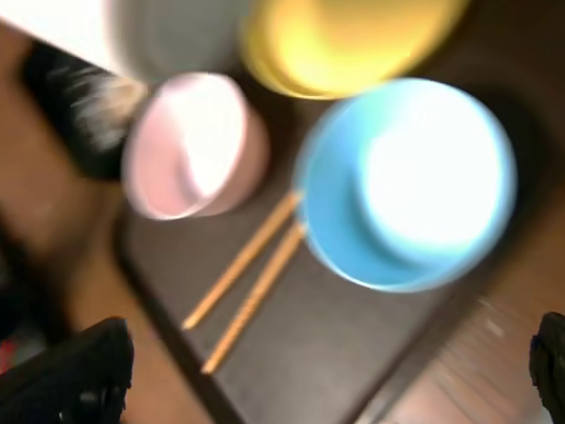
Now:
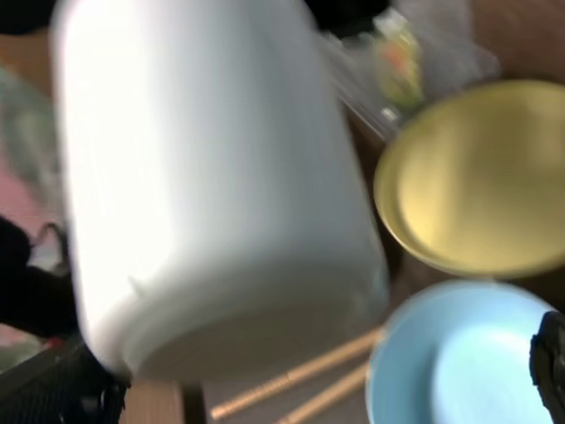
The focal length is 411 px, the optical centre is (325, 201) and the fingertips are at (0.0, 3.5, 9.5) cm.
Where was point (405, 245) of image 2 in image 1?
[292, 92]
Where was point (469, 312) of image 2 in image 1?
[378, 115]
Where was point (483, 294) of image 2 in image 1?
[388, 90]
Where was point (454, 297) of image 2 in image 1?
[362, 102]
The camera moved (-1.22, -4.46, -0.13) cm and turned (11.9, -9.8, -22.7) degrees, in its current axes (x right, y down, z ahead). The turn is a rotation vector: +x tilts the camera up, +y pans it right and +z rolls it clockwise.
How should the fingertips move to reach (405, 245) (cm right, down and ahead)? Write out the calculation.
In image 1: (292, 92)
Lens distortion: small
Corrected for the turn = (292, 92) rotated by (-11.9, 9.8, 22.7) degrees = (388, 187)
Parallax in y = 187 - 245 = -58 px
Pixels from centre = 187 - 201 = -14 px
Depth = (focal length · move down - pixels from centre · move ahead) / parallax = (411 · (-4.46) - (-14) · (-0.13)) / (-58) = (-1833.06 - 1.82) / (-58) = -1834.88 / (-58) = 31.6 cm
Right of the camera = (x - centre x) · depth / focal length = (405 - 325) · 31.6 / 411 = 6.2 cm
Down from the camera = (y - centre y) · depth / focal length = (245 - 201) · 31.6 / 411 = 3.4 cm
From the fingertips = (right, down, depth) - fingertips = (6.2, 3.4, 31.6) - (0.0, 3.5, 9.5) = (6.2, -0.1, 22.1) cm
Would closing now pinch that exact spot? no
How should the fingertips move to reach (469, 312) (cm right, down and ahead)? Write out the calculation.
In image 1: (378, 115)
Lens distortion: small
Corrected for the turn = (378, 115) rotated by (-11.9, 9.8, 22.7) degrees = (462, 240)
Parallax in y = 240 - 312 = -72 px
Pixels from centre = 240 - 201 = 39 px
Depth = (focal length · move down - pixels from centre · move ahead) / parallax = (411 · (-4.46) - 39 · (-0.13)) / (-72) = (-1833.06 - (-5.07)) / (-72) = -1827.99 / (-72) = 25.4 cm
Right of the camera ≈ 9.0 cm
Down from the camera ≈ 6.9 cm
From the fingertips = (right, down, depth) - fingertips = (9.0, 6.9, 25.4) - (0.0, 3.5, 9.5) = (9.0, 3.4, 15.9) cm
Would closing now pinch that exact spot? no
